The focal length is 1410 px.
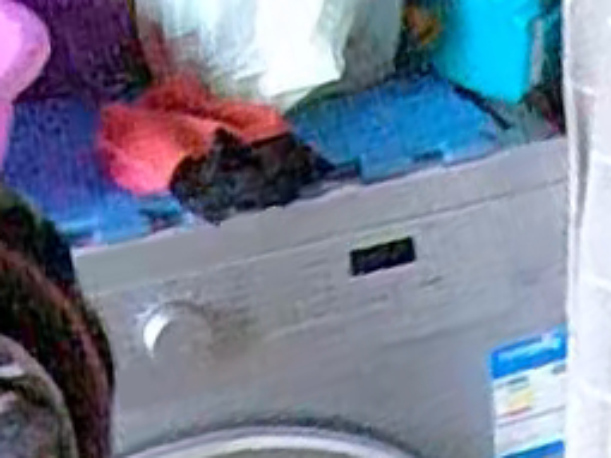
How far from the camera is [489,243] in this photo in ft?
3.198

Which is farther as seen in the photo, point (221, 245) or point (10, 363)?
point (221, 245)

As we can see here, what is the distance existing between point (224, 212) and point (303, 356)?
11.6 cm

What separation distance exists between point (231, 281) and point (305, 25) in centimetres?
17.8

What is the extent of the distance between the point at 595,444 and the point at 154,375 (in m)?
0.303

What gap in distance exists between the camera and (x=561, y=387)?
104.4 centimetres

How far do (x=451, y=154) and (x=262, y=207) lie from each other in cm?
13.8

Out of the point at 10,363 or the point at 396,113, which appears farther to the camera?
the point at 396,113

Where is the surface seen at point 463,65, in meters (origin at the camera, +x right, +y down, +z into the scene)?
(0.116, -0.119, 1.025)

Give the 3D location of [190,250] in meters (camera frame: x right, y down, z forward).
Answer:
(-0.073, 0.013, 0.898)

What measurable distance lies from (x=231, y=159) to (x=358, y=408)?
0.655ft

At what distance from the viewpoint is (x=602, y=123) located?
919 mm

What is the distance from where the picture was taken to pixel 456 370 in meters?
1.002

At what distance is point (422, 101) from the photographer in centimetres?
98.6

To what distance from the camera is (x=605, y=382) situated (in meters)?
0.954

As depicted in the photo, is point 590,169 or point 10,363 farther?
point 590,169

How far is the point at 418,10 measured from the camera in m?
1.043

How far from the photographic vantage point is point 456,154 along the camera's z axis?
37.61 inches

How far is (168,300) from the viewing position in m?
0.905

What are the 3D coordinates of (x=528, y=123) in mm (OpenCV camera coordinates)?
(158, -75, 999)

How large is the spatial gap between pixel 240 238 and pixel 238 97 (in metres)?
0.114
